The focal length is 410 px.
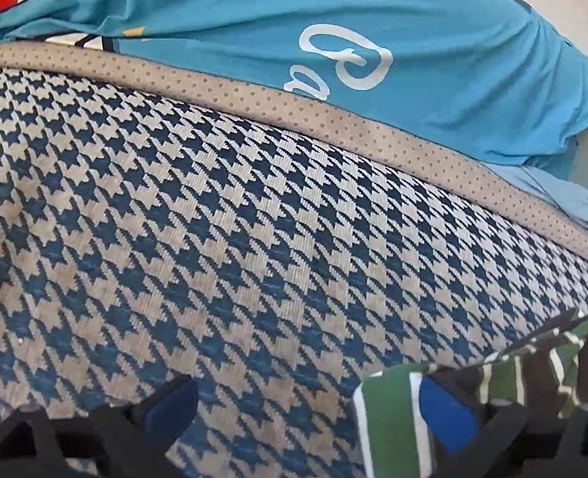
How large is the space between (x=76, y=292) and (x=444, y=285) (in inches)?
8.74

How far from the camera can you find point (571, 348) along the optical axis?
0.699ft

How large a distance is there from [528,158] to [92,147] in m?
0.358

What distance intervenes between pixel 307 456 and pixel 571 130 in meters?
0.357

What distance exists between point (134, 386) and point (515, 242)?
31.2cm

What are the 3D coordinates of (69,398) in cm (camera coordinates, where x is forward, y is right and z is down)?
(14.9, -10.0, 6.7)

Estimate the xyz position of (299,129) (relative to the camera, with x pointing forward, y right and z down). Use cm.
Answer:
(30.8, 0.4, -8.5)

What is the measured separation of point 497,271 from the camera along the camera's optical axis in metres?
0.284

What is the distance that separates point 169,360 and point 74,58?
0.829ft

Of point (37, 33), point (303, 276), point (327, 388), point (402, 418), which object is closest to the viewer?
point (402, 418)

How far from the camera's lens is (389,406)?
0.535 ft

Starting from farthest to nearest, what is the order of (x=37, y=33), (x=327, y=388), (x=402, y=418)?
(x=37, y=33) > (x=327, y=388) > (x=402, y=418)

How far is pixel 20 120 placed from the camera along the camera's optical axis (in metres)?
0.227

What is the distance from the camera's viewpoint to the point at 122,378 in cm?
16.4

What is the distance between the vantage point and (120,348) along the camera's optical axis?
17.2cm

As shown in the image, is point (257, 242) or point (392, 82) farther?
point (392, 82)

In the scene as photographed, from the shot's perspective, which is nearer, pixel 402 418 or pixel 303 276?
pixel 402 418

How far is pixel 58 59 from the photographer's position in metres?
0.265

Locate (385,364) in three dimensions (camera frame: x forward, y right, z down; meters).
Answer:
(0.209, 0.050, 0.067)

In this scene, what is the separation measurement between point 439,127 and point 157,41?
245 millimetres

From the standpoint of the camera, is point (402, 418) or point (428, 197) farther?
point (428, 197)

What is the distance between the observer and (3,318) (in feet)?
0.516

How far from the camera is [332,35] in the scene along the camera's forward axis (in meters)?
0.295
